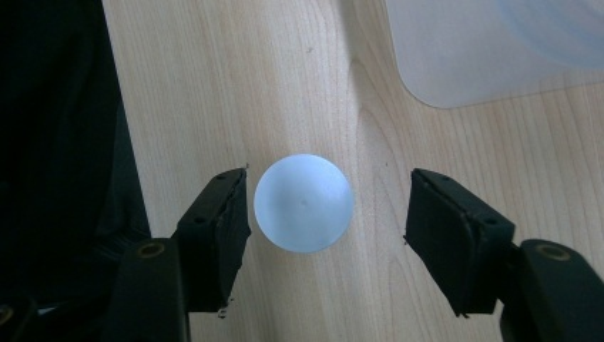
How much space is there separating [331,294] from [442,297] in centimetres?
6.5

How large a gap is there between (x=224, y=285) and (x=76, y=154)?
21.1cm

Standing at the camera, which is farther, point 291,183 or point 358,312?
point 358,312

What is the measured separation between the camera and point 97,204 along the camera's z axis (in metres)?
0.239

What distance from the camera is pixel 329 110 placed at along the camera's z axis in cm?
17.7

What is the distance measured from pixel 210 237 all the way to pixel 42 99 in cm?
21.8

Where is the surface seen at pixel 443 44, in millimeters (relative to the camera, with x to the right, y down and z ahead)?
(82, -73, 178)

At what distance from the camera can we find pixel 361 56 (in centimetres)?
17.7

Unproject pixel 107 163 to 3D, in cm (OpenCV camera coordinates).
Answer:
(-14.8, -0.6, 23.5)

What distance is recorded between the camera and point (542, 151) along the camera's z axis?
0.595 feet

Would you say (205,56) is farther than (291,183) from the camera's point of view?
Yes

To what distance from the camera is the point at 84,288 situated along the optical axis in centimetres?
25.6

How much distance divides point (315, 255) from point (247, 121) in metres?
0.085

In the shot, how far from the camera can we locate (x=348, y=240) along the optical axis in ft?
0.582

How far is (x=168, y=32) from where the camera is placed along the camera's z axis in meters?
0.173

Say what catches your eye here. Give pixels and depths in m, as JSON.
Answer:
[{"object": "round white lid", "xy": [304, 204], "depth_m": 0.125}, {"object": "box", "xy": [485, 43], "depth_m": 0.179}]

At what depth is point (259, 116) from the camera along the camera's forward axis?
0.175 meters
